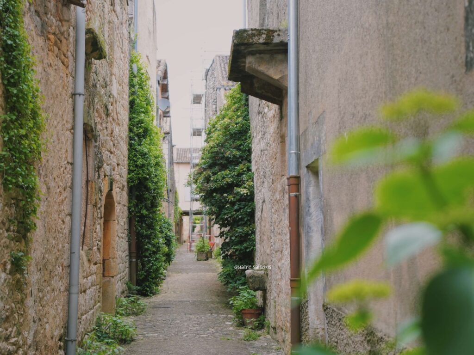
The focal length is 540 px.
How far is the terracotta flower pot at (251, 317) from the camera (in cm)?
841.4
